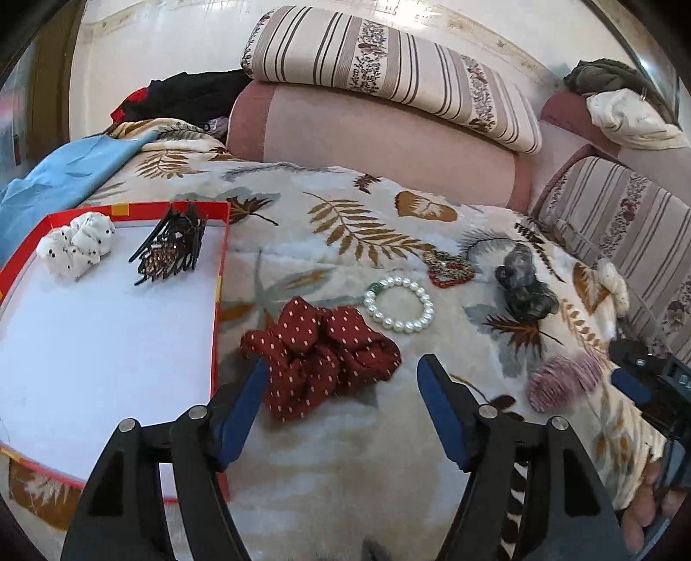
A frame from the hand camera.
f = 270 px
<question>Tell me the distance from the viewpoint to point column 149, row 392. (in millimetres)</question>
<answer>around 117mm</answer>
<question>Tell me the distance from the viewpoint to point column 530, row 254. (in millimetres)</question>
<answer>around 254mm</answer>
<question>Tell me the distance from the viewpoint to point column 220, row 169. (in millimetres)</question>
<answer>around 394mm</answer>
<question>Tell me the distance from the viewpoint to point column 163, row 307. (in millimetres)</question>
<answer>around 165mm</answer>
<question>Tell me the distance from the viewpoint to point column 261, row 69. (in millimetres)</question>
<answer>around 386mm</answer>
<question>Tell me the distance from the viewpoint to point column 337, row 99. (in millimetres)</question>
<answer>around 461mm</answer>
